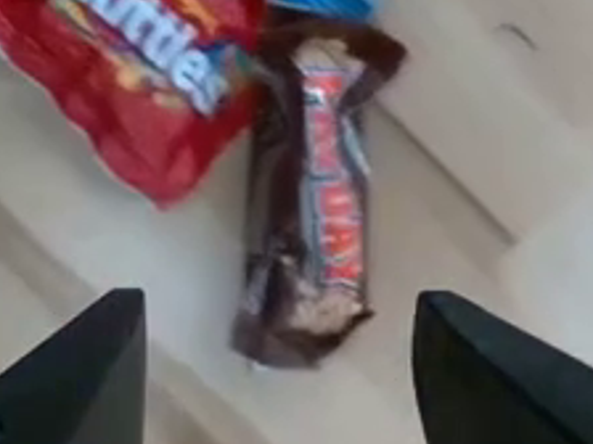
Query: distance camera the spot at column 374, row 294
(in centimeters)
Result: Depth: 24.5 cm.
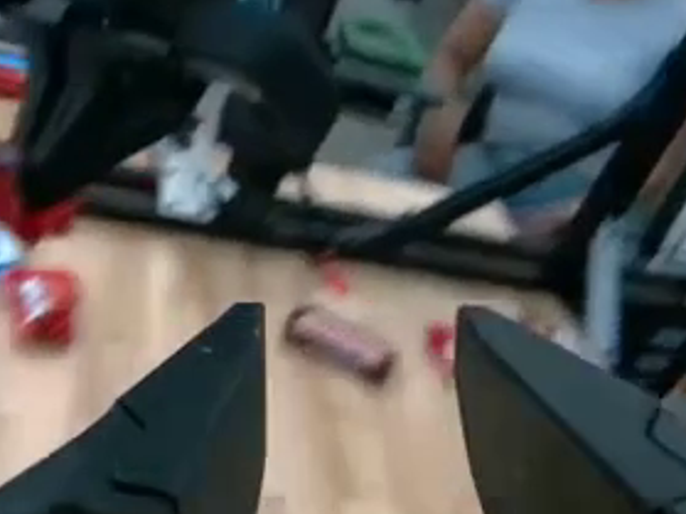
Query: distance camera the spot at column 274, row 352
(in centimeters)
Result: Depth: 66.5 cm.
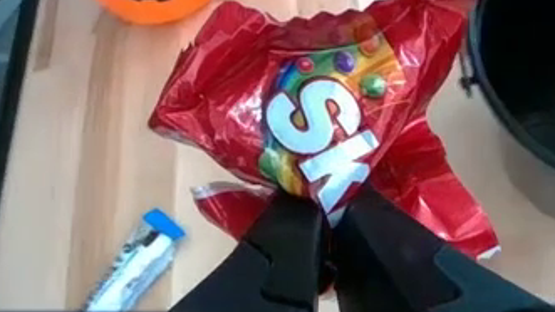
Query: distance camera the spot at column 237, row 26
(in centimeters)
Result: Depth: 9.1 cm.
